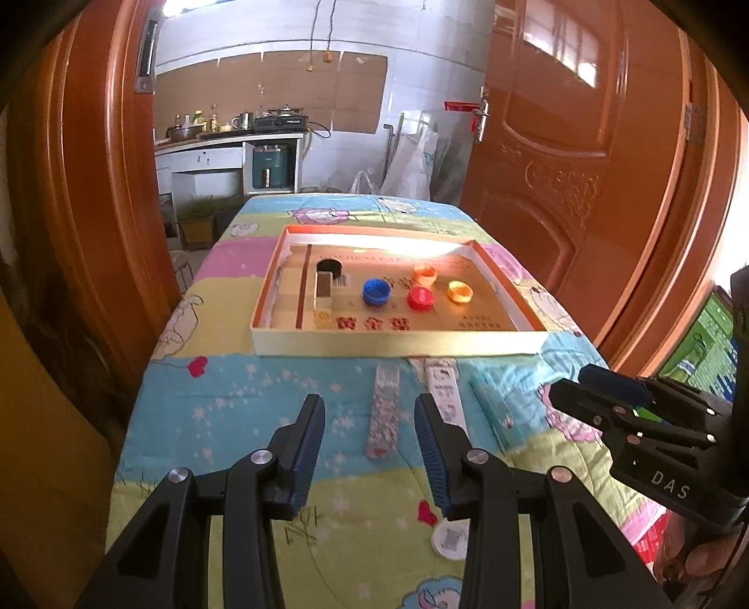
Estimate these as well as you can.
**Getting the small gold box at pixel [324, 299] to the white pack at pixel [444, 389] means moving it which way on screen, right or left?**
right

**quick depth q: does the white pack at pixel [444, 389] need to go farther from the cam or closer to the cam to get to the round white disc at pixel [450, 539]?**
closer

**Relative to the photo, should the white pack at pixel [444, 389] be pushed down or up so it arrives at the round white disc at pixel [450, 539]?**
down

**Does the speckled flat pack at pixel [383, 417] need to move down or up in the image so that it reaches the small gold box at pixel [324, 299]?**
up

